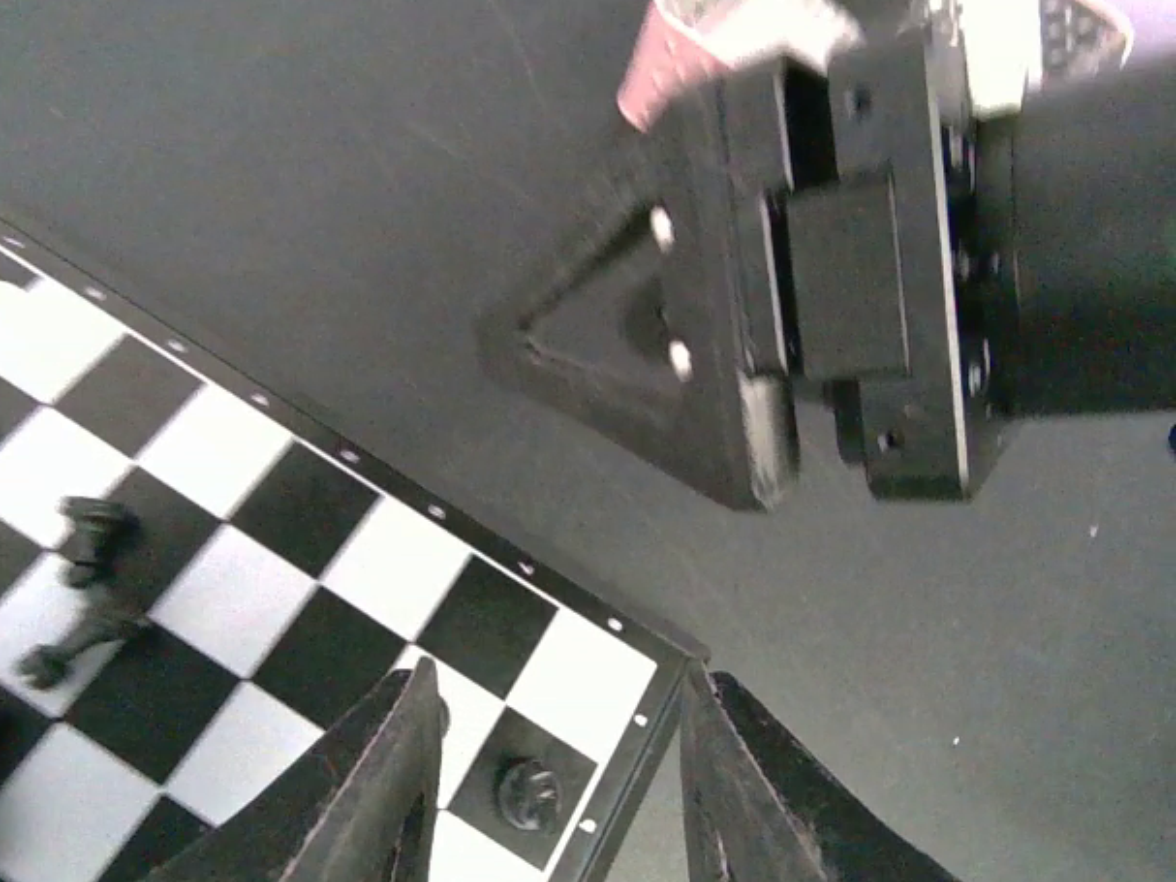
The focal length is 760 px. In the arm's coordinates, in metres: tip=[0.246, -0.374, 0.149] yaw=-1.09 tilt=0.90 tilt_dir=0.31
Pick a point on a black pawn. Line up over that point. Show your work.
Black pawn: at (527, 791)
Spot straight below the gripper: (472, 757)
Offset right in the picture ≈ 0.016 m
Offset up in the picture ≈ -0.008 m
Picture right, in the arm's axes = (cos(yaw), sin(yaw)) = (cos(-1.09), sin(-1.09)) = (0.462, -0.887)
Picture up, in the arm's axes = (-sin(yaw), cos(yaw)) = (0.887, 0.462)
Move = offset right × picture right + offset up × picture up = 0.016 × (0.462, -0.887) + (-0.008) × (0.887, 0.462) = (0.000, -0.018) m
Goal = tip + move = (0.246, -0.374) + (0.000, -0.018) = (0.246, -0.392) m
Length of the move = √(0.000² + (-0.018)²) = 0.018 m
Already lined up (within 0.02 m)? 0.018 < 0.02, so yes
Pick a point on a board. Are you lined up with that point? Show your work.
Board: at (295, 570)
Spot straight below the gripper: (472, 757)
Offset right in the picture ≈ -0.053 m
Offset up in the picture ≈ 0.048 m
Picture right, in the arm's axes = (cos(yaw), sin(yaw)) = (cos(-1.09), sin(-1.09)) = (0.462, -0.887)
Picture up, in the arm's axes = (-sin(yaw), cos(yaw)) = (0.887, 0.462)
Move = offset right × picture right + offset up × picture up = -0.053 × (0.462, -0.887) + 0.048 × (0.887, 0.462) = (0.018, 0.069) m
Goal = tip + move = (0.246, -0.374) + (0.018, 0.069) = (0.264, -0.305) m
Length of the move = √(0.018² + 0.069²) = 0.071 m
Lined up (within 0.02 m)? 0.071 ≥ 0.02, so no
